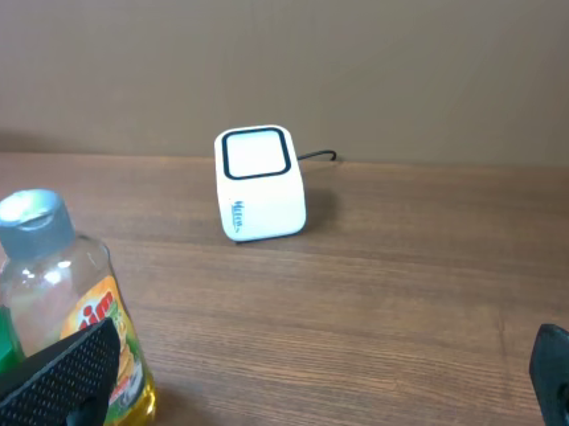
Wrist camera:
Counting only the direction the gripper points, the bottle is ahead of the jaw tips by 10.2 centimeters.
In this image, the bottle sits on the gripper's left.
